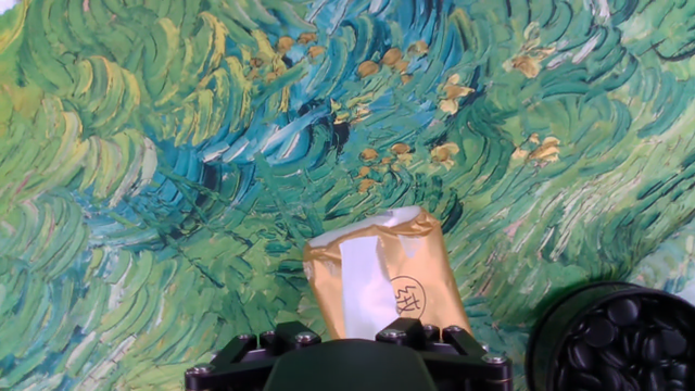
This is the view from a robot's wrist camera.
Prompt: Does the white napkin at 364,288 or point 375,102 sit farther from the camera?
Response: point 375,102

Prompt: please estimate depth for point 506,86
[inches]
Response: 14.9

Prompt: So how far away from us is point 352,61 in this picture? [inches]
Response: 14.8

Prompt: What's the distance to point 28,49 from the camera position? [inches]
Response: 14.6

Prompt: For this image, determine the depth of point 581,317. [inches]
Response: 13.1

Prompt: Tell me the distance between the camera and point 205,71. [inches]
Response: 14.7

